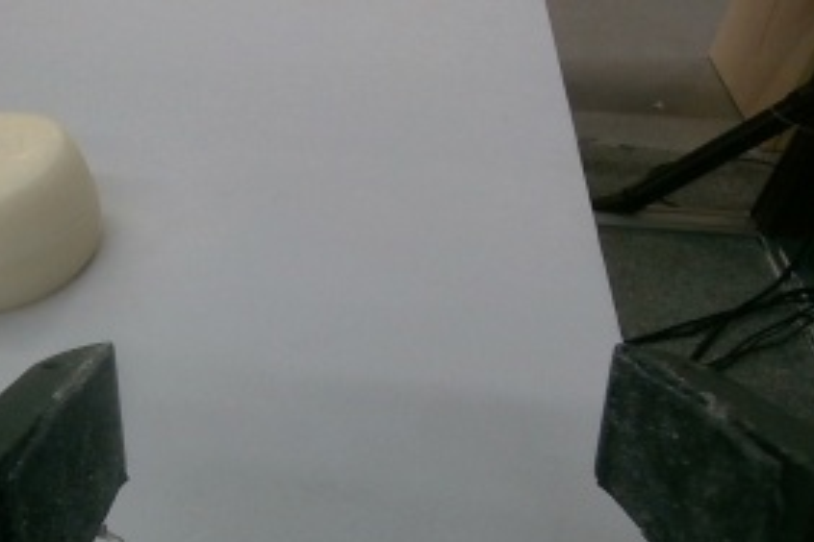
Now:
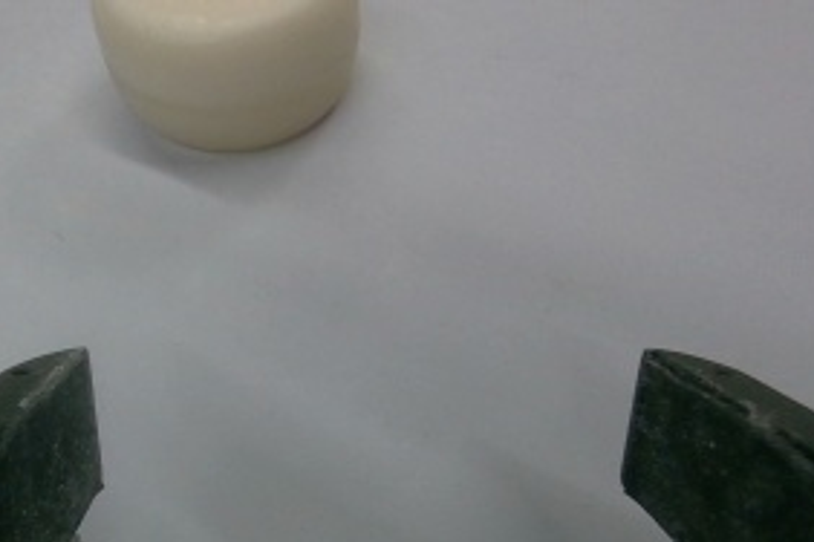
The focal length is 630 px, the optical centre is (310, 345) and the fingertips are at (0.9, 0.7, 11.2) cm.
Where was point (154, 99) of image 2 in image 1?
out of view
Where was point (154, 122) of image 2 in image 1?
out of view
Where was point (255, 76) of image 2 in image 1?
[6, 239]
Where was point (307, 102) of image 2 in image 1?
[65, 250]
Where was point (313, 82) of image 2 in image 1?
[65, 233]
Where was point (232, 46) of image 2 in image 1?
out of view
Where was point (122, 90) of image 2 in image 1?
out of view
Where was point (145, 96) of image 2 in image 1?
out of view
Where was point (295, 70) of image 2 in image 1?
[42, 229]
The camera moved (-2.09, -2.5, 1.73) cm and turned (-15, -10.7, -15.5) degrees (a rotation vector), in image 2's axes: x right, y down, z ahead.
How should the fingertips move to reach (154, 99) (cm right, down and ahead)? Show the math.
Match in image 1: out of view, so can't triangulate
Estimated depth ≈ 15.0 cm
Right of the camera = (x - centre x) * depth / focal length = (154 - 310) * 15.0 / 630 = -3.7 cm
Down from the camera = (y - centre y) * depth / focal length = (99 - 345) * 15.0 / 630 = -5.9 cm
From the fingertips = (right, down, depth) - fingertips = (-3.7, -5.9, 15.0) - (0.9, 0.7, 11.2) = (-4.6, -6.6, 3.8) cm
If I closed now, would that point be between the fingertips? no
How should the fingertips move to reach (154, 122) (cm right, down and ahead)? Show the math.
Match in image 1: out of view, so can't triangulate
Estimated depth ≈ 15.8 cm
Right of the camera = (x - centre x) * depth / focal length = (154 - 310) * 15.8 / 630 = -3.9 cm
Down from the camera = (y - centre y) * depth / focal length = (122 - 345) * 15.8 / 630 = -5.6 cm
From the fingertips = (right, down, depth) - fingertips = (-3.9, -5.6, 15.8) - (0.9, 0.7, 11.2) = (-4.8, -6.3, 4.6) cm
If I closed now, would that point be between the fingertips? no
